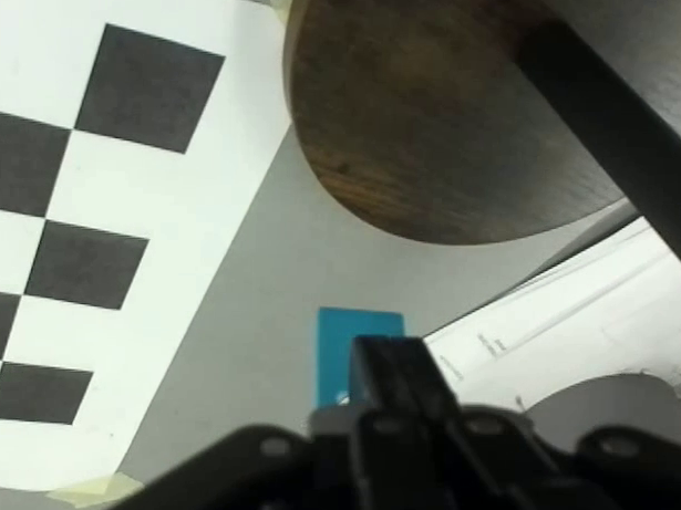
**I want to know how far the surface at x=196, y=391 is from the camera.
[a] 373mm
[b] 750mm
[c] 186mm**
a

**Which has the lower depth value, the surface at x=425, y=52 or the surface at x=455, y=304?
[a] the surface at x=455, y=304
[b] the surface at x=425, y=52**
b

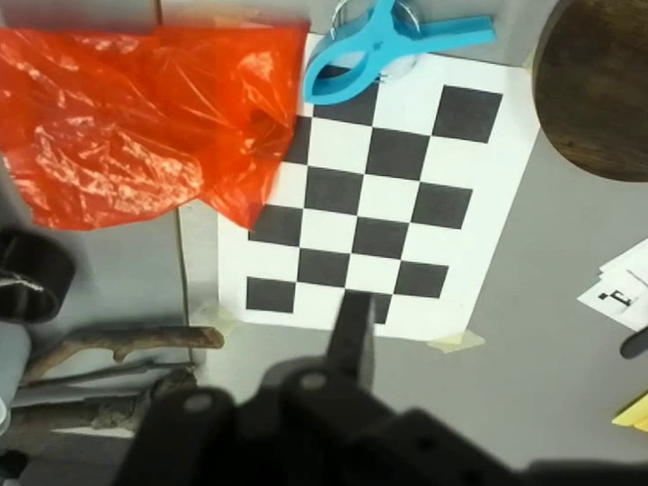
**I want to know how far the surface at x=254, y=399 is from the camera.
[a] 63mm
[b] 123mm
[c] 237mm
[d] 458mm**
b

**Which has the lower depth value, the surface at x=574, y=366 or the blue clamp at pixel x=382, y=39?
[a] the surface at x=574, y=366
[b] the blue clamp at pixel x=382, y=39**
b

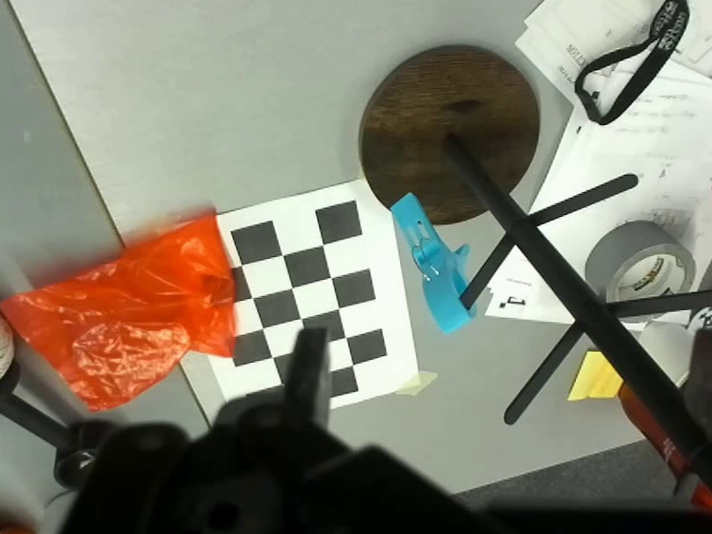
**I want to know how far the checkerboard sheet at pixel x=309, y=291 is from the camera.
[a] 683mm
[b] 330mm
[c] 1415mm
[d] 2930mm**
a

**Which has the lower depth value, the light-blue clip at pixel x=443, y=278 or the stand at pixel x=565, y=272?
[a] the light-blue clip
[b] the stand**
b

